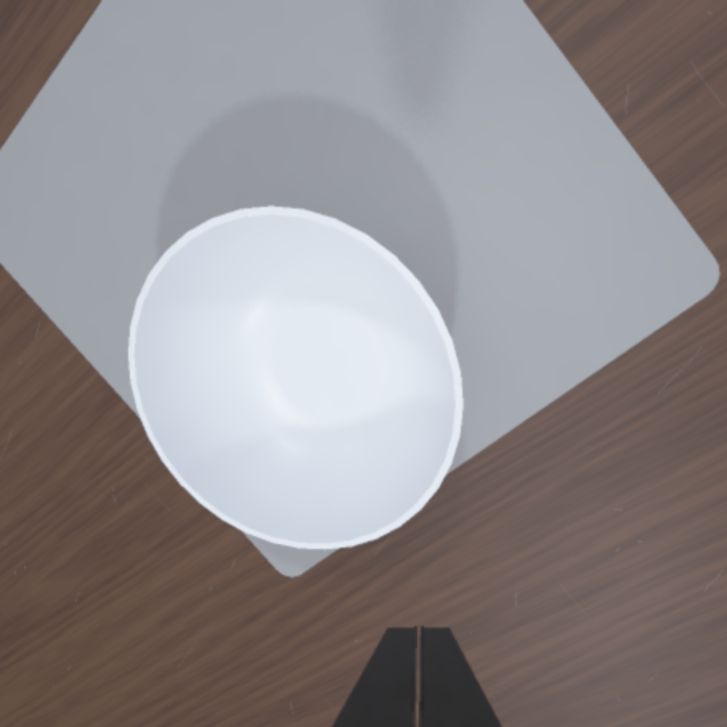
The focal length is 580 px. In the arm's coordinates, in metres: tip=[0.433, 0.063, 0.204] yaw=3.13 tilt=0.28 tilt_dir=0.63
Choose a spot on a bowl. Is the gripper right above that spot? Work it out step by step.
Bowl: pixel (296, 377)
Where the gripper would land: (491, 423)
Error right in the image ~ -0.101 m
Error up in the image ~ 0.016 m
Image right, in the arm's axes = (cos(yaw), sin(yaw)) = (cos(3.13), sin(3.13)) = (-1.000, 0.012)
Image up, in the arm's axes = (-sin(yaw), cos(yaw)) = (-0.012, -1.000)
Move = error right * image right + error up * image up = -0.101 * (-1.000, 0.012) + 0.016 * (-0.012, -1.000) = (0.101, -0.017) m
New position = tip + move = (0.433, 0.063) + (0.101, -0.017) = (0.534, 0.046) m
Length of the move = sqrt(0.101**2 + (-0.017)**2) = 0.102 m
Lined up (within 0.02 m)? 0.102 >= 0.02, so no
